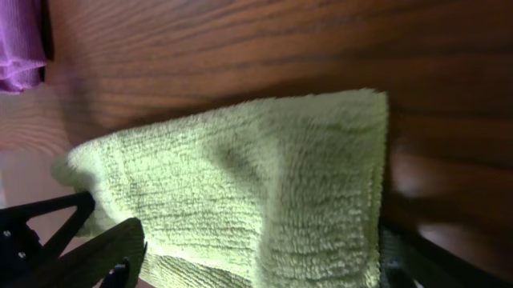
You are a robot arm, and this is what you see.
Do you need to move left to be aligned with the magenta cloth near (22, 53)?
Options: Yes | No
Yes

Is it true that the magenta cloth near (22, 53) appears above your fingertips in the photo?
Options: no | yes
yes

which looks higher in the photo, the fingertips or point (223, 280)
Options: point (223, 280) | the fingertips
the fingertips

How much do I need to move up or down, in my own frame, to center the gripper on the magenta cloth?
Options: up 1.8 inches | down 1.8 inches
up 1.8 inches

